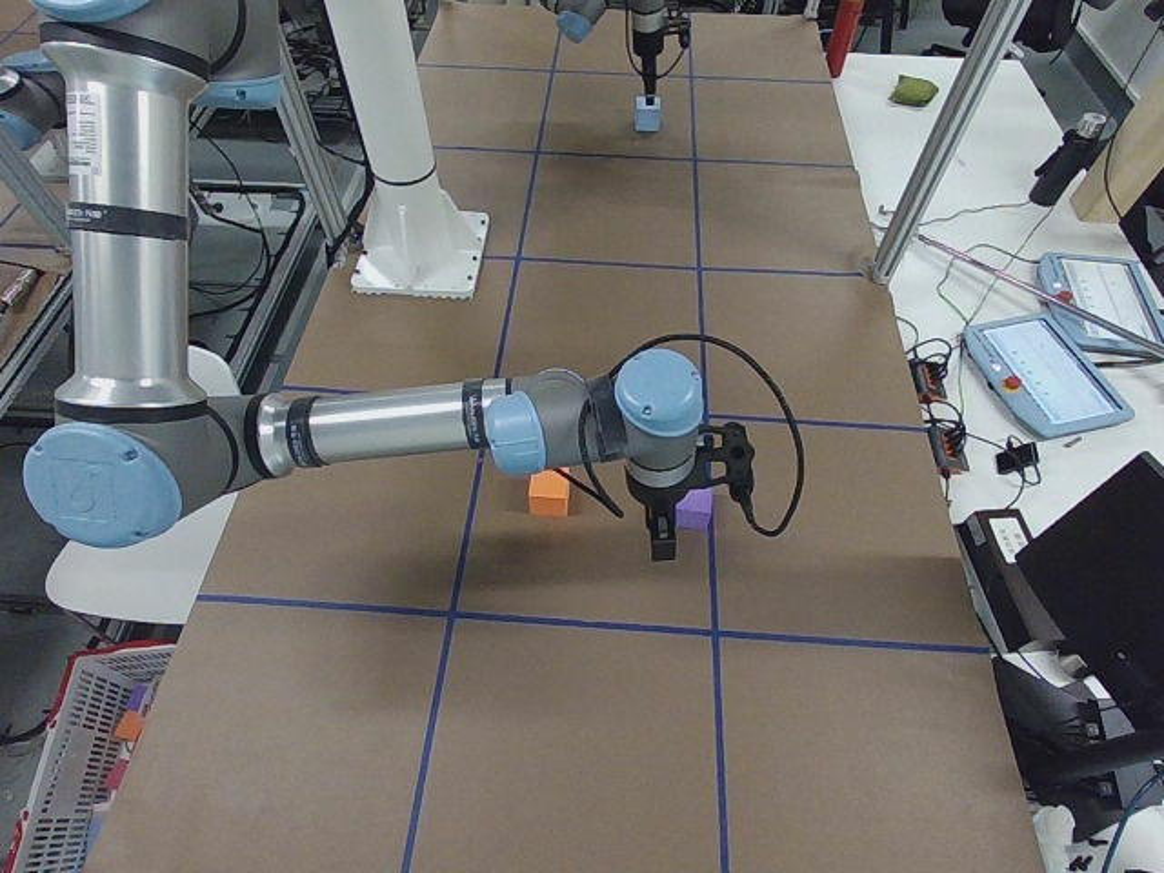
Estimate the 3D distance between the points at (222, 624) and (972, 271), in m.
1.719
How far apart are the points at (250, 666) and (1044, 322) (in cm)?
167.9
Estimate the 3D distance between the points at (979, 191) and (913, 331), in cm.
60.2
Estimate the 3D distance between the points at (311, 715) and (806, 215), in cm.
142.2
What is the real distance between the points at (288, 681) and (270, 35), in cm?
81.8
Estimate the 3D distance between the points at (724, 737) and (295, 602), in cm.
66.4
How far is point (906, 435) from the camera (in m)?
1.214
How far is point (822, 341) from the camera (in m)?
1.348
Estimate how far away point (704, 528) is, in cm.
109.7
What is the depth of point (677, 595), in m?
1.041
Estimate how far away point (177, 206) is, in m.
0.571
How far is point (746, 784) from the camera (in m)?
0.890
